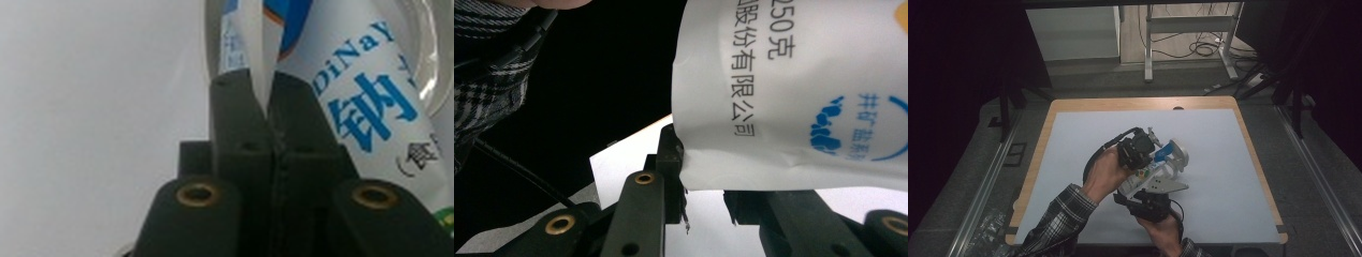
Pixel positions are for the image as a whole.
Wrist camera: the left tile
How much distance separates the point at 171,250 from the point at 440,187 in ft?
0.228

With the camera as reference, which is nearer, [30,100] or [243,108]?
[243,108]

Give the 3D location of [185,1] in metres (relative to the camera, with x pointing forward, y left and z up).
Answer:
(0.274, 0.022, 0.066)

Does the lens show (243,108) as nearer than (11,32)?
Yes

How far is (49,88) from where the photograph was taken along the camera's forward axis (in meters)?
0.278

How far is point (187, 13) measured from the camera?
10.73 inches

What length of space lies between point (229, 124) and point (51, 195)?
0.195 m

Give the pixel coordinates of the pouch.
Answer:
(339,69)

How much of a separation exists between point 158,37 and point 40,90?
0.070m

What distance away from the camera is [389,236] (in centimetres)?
7.2

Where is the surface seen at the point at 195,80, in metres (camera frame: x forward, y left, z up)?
(0.267, 0.016, 0.024)

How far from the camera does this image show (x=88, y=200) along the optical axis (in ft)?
0.871

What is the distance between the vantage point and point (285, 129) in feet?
0.325

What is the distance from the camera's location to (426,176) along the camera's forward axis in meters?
0.114

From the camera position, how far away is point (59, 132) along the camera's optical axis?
273mm

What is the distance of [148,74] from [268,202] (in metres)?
0.191

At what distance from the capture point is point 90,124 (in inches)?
10.69
